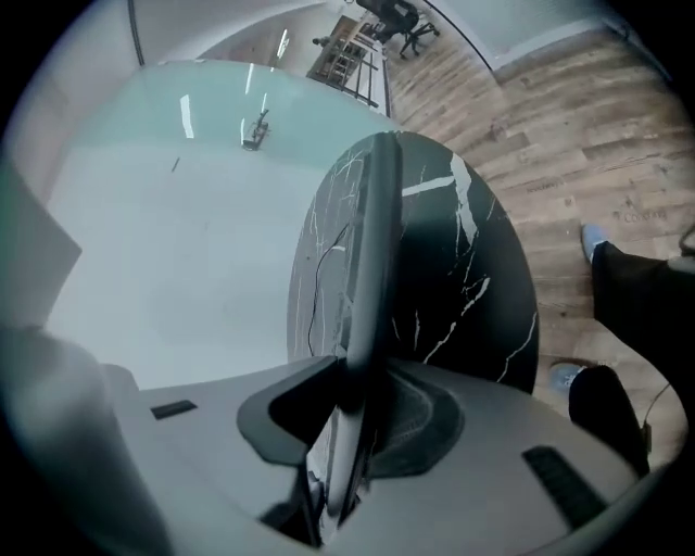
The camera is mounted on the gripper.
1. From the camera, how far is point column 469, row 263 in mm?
About 86 millimetres.
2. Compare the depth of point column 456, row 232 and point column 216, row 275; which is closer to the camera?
Point column 456, row 232.
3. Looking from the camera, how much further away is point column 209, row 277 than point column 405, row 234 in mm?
About 457 millimetres.
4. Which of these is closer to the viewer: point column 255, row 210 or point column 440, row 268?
Point column 440, row 268.
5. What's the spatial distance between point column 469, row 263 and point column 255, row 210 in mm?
About 865 millimetres.
